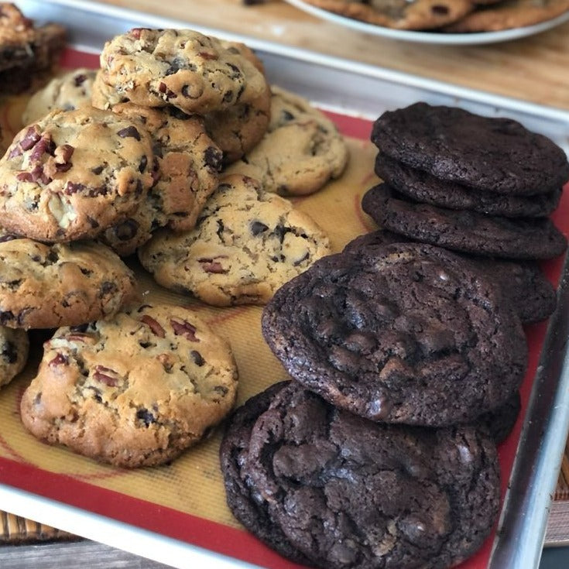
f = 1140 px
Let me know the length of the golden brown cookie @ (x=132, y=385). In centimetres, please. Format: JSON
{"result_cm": 8.8}

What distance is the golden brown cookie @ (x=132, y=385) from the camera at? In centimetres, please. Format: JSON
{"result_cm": 45.5}

